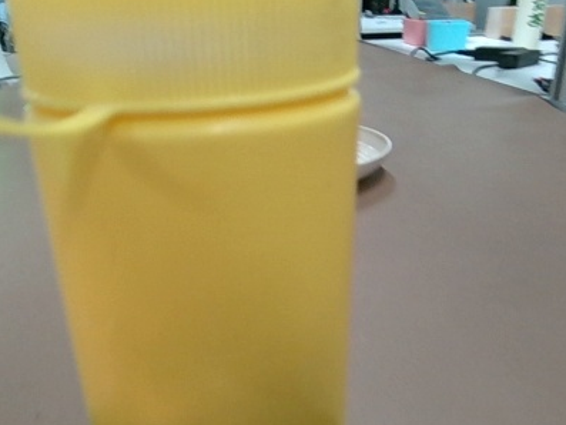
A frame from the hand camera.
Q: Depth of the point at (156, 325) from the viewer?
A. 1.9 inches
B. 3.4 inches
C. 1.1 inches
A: B.
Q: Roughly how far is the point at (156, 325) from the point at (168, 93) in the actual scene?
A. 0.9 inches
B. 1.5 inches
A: B.
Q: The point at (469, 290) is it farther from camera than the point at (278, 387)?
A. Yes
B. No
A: A.
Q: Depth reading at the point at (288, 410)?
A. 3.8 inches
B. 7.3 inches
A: A.
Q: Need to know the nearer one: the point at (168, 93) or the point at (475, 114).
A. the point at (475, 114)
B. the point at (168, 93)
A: B.
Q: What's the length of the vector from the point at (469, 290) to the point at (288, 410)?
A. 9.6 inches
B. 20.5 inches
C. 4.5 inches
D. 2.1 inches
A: A.
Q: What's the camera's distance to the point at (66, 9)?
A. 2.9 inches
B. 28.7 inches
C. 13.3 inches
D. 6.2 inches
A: A.
